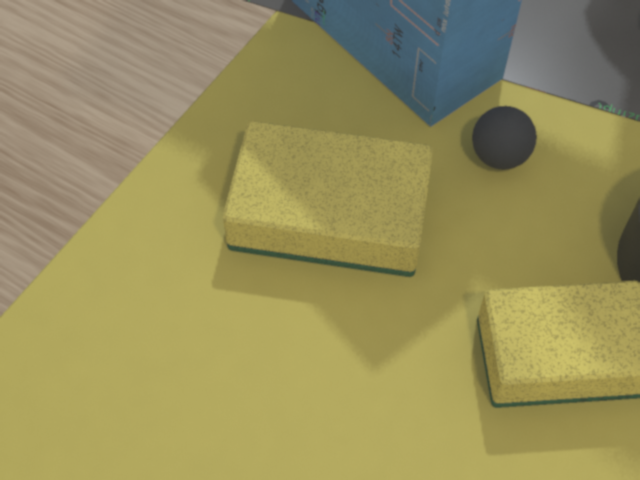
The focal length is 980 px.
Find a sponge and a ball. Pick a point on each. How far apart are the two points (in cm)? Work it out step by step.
Sponge: at (561, 343), depth ~ 51.8 cm
Ball: at (504, 137), depth ~ 59.0 cm
Gap in the image plane ~ 11.8 cm
Depth gap = 59.0 - 51.8 = 7.2 cm
Total distance = sqrt(gap in the image plane**2 + depth gap**2) = sqrt(11.8**2 + 7.2**2) = 13.8 cm
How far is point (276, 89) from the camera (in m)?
0.656
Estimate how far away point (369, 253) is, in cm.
56.3
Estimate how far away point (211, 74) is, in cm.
154.3
